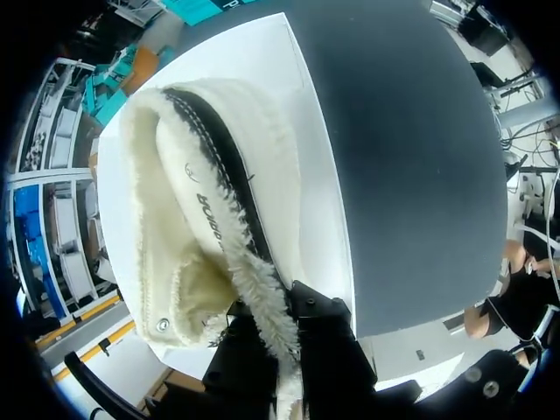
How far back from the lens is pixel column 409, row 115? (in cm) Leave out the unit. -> 19.6
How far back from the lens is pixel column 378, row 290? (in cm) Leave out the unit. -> 23.9
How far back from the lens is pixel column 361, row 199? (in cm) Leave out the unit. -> 22.7
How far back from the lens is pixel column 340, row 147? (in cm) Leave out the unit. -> 22.2
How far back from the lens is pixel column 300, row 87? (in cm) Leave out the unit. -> 21.7
